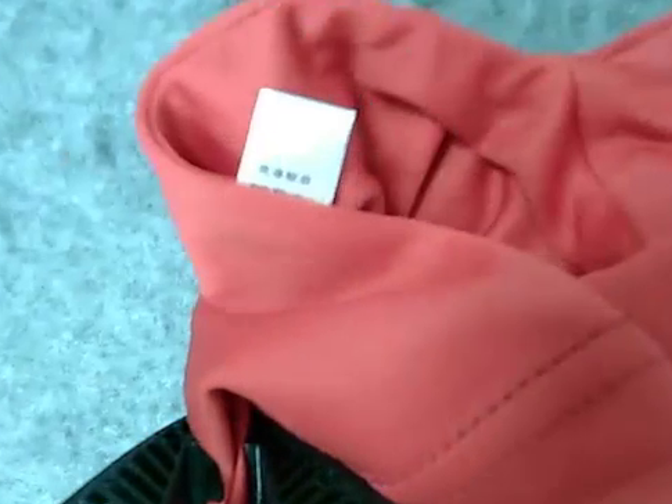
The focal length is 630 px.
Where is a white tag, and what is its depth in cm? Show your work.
Pixel: (298, 144)
Edges: (247, 133), (345, 159)
Size in pixels = sqrt((345 - 247)**2 + (159 - 133)**2) = 101 px
Real size ~ 1.7 cm
Depth = focal length * real size / size in pixels = 630 * 1.7 / 101 = 10.6 cm
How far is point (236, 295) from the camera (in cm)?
11.1
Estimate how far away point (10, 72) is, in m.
0.122
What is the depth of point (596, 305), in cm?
9.6
